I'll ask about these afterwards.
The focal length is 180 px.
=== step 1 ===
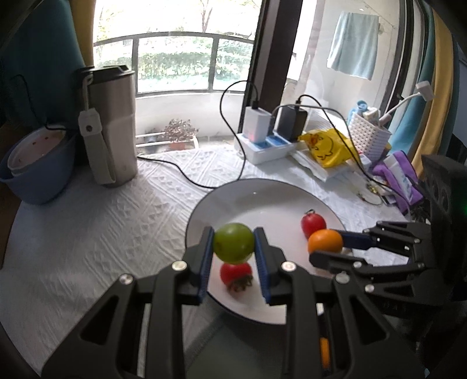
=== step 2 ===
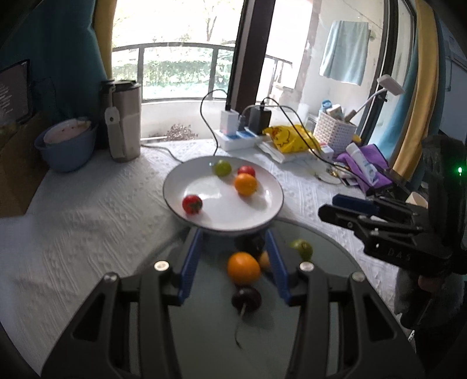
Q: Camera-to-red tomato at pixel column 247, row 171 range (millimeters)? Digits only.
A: 298
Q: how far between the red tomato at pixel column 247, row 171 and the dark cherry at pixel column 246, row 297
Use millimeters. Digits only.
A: 202
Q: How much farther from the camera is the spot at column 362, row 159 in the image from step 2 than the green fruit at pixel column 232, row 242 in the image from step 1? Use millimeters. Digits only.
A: 246
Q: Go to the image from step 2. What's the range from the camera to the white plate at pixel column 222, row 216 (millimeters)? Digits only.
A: 248
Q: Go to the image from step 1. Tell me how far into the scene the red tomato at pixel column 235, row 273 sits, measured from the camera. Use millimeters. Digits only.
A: 130
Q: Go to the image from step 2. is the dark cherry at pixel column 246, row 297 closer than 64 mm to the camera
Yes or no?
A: No.
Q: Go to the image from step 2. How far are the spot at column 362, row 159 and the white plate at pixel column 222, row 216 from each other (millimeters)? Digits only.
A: 376
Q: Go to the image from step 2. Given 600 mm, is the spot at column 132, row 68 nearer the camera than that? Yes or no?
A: No.
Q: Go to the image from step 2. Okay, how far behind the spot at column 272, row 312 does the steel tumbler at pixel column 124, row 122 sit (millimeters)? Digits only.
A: 111
